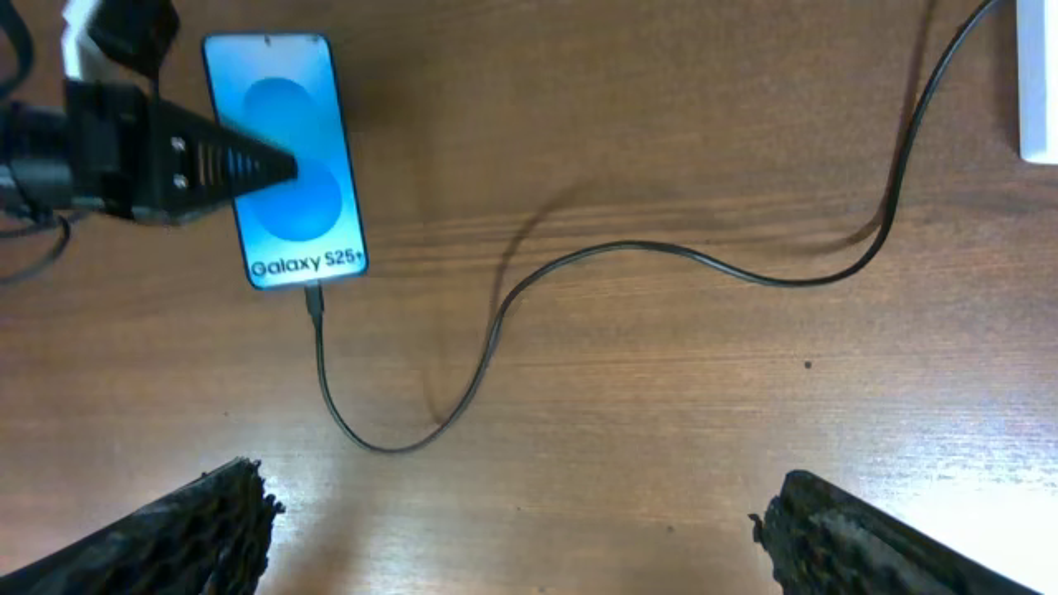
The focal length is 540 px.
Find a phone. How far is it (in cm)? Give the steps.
Pixel: (270, 68)
Opposite edges: (264, 34), (309, 281)
Size in pixels = sqrt((309 - 264)**2 + (281 - 34)**2) = 251 px
True size ~ 15.9 cm
Depth = focal length * true size / size in pixels = 540 * 15.9 / 251 = 34.2 cm
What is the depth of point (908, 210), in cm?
30.3
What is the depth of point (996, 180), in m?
0.290
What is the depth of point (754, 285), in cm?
32.9
